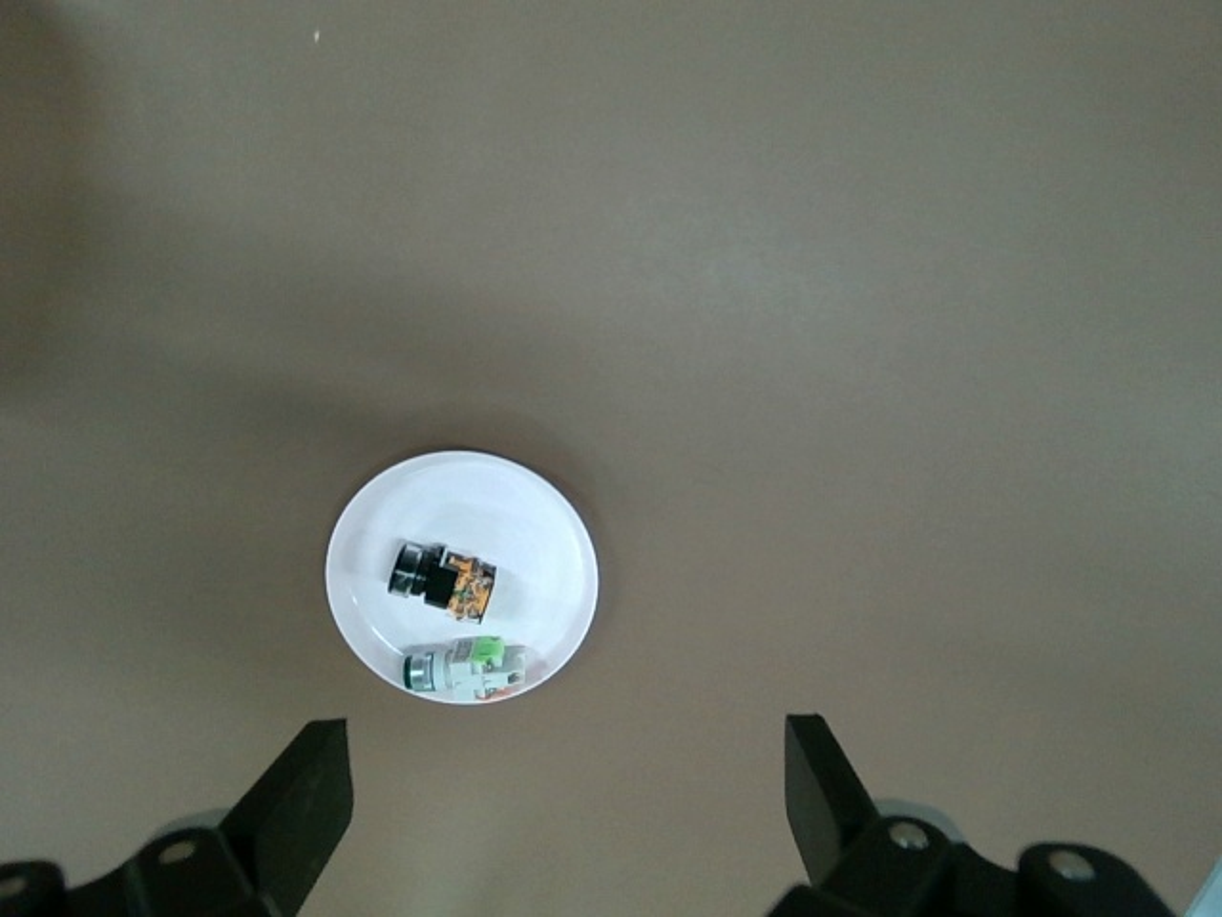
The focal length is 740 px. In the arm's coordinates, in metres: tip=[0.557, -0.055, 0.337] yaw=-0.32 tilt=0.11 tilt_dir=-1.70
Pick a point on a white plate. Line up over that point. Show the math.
White plate: at (468, 501)
Where the gripper would land: (583, 436)
Gap right in the picture: about -0.078 m
Gap up in the picture: about -0.043 m
Picture right, in the arm's axes = (cos(yaw), sin(yaw)) = (cos(-0.32), sin(-0.32)) = (0.949, -0.315)
Picture up, in the arm's axes = (-sin(yaw), cos(yaw)) = (0.315, 0.949)
Move = gap right * picture right + gap up * picture up = -0.078 * (0.949, -0.315) + (-0.043) * (0.315, 0.949) = (-0.088, -0.016) m
Goal = tip + move = (0.557, -0.055) + (-0.088, -0.016) = (0.469, -0.071) m
Distance to move = sqrt((-0.088)^2 + (-0.016)^2) = 0.089 m
Lined up already (within 0.02 m)? 0.089 >= 0.02, so no
